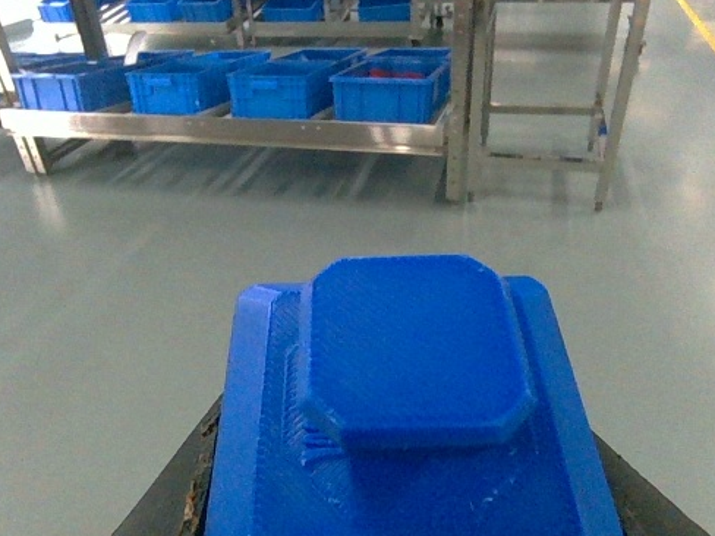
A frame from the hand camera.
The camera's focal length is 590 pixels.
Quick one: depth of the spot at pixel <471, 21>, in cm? Roughly 195.1 cm.
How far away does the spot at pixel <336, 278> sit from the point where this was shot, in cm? Roughly 7.4 cm.
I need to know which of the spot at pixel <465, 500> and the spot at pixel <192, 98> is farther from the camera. The spot at pixel <192, 98>.
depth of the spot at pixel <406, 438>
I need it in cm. Roughly 6.2 cm.
